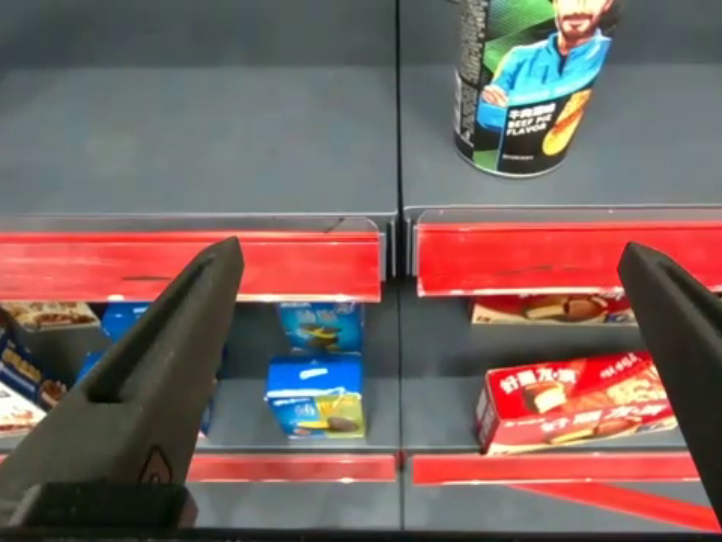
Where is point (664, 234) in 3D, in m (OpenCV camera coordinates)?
(0.160, -0.020, 0.247)

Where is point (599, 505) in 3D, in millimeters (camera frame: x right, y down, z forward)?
(399, 392, 793)

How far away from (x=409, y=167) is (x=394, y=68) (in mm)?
100

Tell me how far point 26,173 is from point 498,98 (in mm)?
264

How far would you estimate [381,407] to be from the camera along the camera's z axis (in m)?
0.601

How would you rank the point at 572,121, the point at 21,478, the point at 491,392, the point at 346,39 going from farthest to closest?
1. the point at 491,392
2. the point at 346,39
3. the point at 572,121
4. the point at 21,478

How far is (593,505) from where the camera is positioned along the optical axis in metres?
0.793

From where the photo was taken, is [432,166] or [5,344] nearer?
[432,166]

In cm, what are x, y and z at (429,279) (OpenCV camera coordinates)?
(3.8, 0.4, 27.0)

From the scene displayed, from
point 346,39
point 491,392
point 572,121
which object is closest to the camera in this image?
point 572,121

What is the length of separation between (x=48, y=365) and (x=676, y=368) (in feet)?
2.202

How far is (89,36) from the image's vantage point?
377 mm

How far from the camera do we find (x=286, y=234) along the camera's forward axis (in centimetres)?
25.9

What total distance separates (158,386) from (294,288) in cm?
19.0

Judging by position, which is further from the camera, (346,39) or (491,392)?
(491,392)

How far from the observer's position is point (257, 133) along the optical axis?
0.302m

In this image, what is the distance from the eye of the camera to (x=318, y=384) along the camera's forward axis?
0.481 m

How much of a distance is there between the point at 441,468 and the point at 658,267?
1.695 feet

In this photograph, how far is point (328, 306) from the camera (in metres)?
0.553

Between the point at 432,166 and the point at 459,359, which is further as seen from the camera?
the point at 459,359

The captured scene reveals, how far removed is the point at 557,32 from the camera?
0.210m

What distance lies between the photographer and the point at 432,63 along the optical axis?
33.7cm

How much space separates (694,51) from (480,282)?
24.4cm
